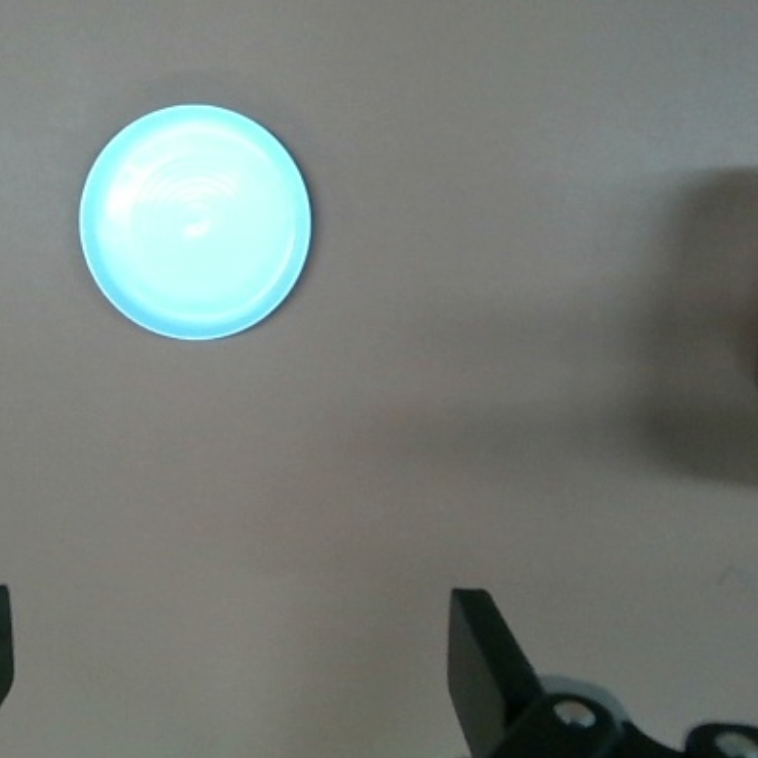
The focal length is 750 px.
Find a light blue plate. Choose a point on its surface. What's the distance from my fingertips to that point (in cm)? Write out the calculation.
Where the fingertips would meet: pixel (230, 631), depth ≈ 16.4 cm
Light blue plate: pixel (196, 221), depth ≈ 60.3 cm
Ahead = object depth - fingertip depth = 60.3 - 16.4 = 43.9 cm
Right of the fingertips ≈ -5.4 cm
Down from the fingertips ≈ -16.6 cm
Straight-line distance = √(ahead² + right² + down²) = √(43.9² + (-5.4)² + (-16.6)²) = 47.2 cm
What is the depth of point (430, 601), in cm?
65.4
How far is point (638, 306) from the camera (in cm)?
60.5
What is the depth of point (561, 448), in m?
0.627
